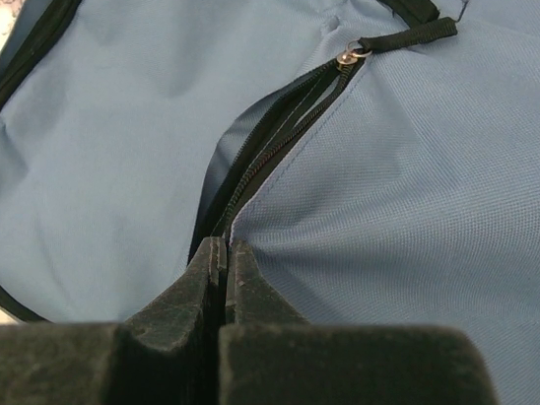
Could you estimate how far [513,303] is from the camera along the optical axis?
19.4 cm

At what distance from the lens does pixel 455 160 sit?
19.9 centimetres

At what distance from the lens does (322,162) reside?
200mm

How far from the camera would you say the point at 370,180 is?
0.658 ft

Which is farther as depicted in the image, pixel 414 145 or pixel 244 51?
pixel 244 51

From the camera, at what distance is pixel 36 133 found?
0.960 ft

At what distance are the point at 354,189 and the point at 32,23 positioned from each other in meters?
0.25

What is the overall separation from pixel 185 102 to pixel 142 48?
0.05 meters

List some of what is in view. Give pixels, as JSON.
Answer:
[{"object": "unzipped dark zipper track", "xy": [269, 141]}]

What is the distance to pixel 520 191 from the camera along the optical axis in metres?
0.19

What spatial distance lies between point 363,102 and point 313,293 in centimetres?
9.6

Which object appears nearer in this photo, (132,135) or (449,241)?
(449,241)

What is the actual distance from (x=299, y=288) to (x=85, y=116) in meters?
0.19

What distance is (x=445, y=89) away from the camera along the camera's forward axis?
0.21m

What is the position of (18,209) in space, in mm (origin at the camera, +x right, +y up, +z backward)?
(-176, -5, -288)

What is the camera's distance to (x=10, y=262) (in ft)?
0.93

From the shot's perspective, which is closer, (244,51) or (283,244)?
(283,244)

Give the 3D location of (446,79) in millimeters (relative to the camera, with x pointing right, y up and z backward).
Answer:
(87, 61, -214)
